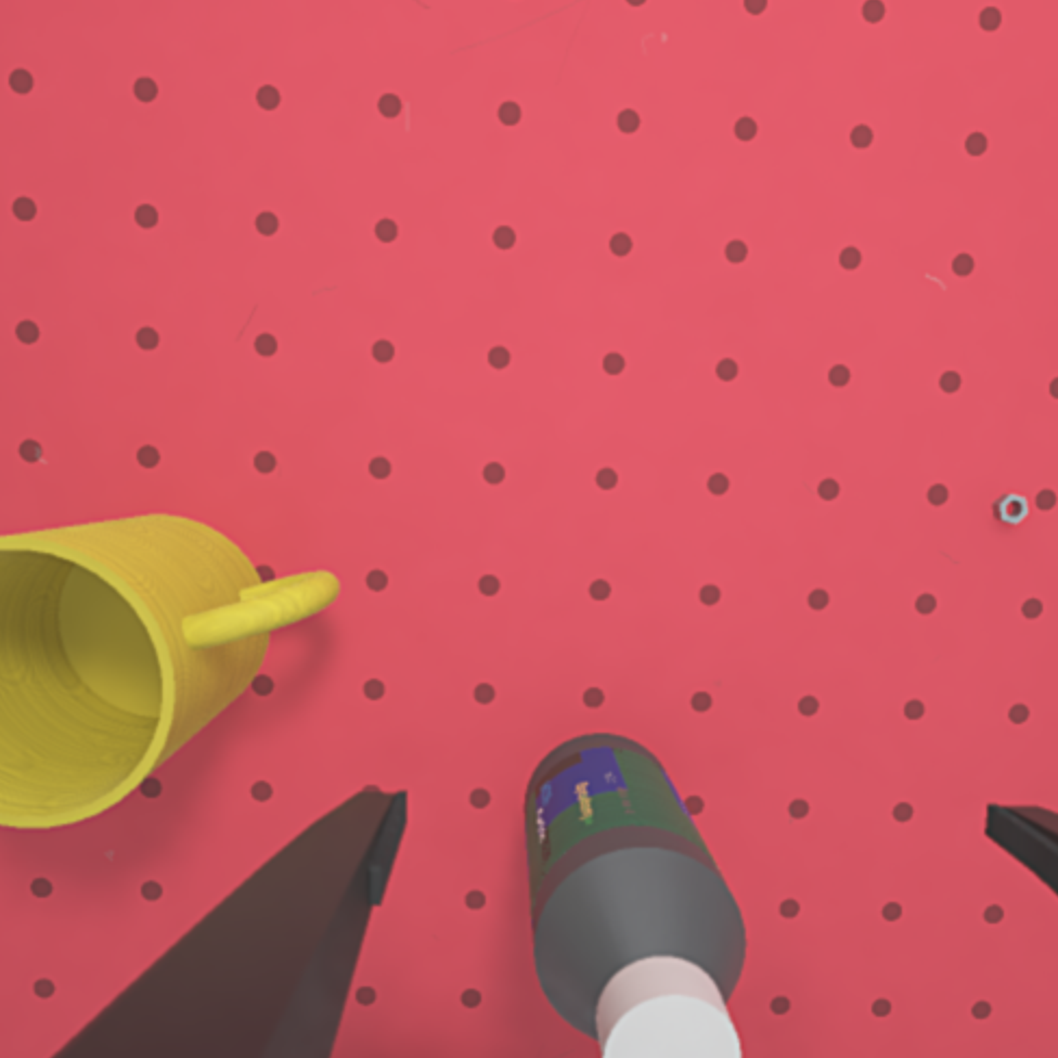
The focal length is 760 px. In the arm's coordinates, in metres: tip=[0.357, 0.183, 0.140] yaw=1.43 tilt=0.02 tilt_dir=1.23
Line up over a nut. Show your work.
Nut: at (1004, 501)
Going straight down, the gripper lands at: (599, 638)
Gap right in the picture: about 0.146 m
Gap up in the picture: about 0.055 m
Picture right, in the arm's axes = (cos(yaw), sin(yaw)) = (cos(1.43), sin(1.43)) = (0.140, 0.990)
Picture up, in the arm's axes = (-sin(yaw), cos(yaw)) = (-0.990, 0.140)
Move = gap right * picture right + gap up * picture up = 0.146 * (0.140, 0.990) + 0.055 * (-0.990, 0.140) = (-0.034, 0.152) m
Target = tip + move = (0.357, 0.183) + (-0.034, 0.152) = (0.323, 0.335) m
Length of the move = sqrt((-0.034)^2 + 0.152^2) = 0.156 m
Lined up before the move (within 0.02 m)? 0.156 >= 0.02, so no
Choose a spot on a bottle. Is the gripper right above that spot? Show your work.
Bottle: at (634, 924)
Going straight down, the gripper lands at: (599, 638)
Gap right in the picture: about -0.002 m
Gap up in the picture: about -0.047 m
Picture right, in the arm's axes = (cos(yaw), sin(yaw)) = (cos(1.43), sin(1.43)) = (0.140, 0.990)
Picture up, in the arm's axes = (-sin(yaw), cos(yaw)) = (-0.990, 0.140)
Move = gap right * picture right + gap up * picture up = -0.002 * (0.140, 0.990) + (-0.047) * (-0.990, 0.140) = (0.046, -0.009) m
Target = tip + move = (0.357, 0.183) + (0.046, -0.009) = (0.403, 0.174) m
Length of the move = sqrt(0.046^2 + (-0.009)^2) = 0.047 m
Lined up (within 0.02 m)? 0.047 >= 0.02, so no
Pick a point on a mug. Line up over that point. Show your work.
Mug: at (81, 662)
Going straight down, the gripper lands at: (599, 638)
Gap right in the picture: about -0.186 m
Gap up in the picture: about -0.011 m
Picture right, in the arm's axes = (cos(yaw), sin(yaw)) = (cos(1.43), sin(1.43)) = (0.140, 0.990)
Picture up, in the arm's axes = (-sin(yaw), cos(yaw)) = (-0.990, 0.140)
Move = gap right * picture right + gap up * picture up = -0.186 * (0.140, 0.990) + (-0.011) * (-0.990, 0.140) = (-0.015, -0.186) m
Target = tip + move = (0.357, 0.183) + (-0.015, -0.186) = (0.342, -0.003) m
Length of the move = sqrt((-0.015)^2 + (-0.186)^2) = 0.187 m
Lined up before the move (within 0.02 m)? 0.187 >= 0.02, so no
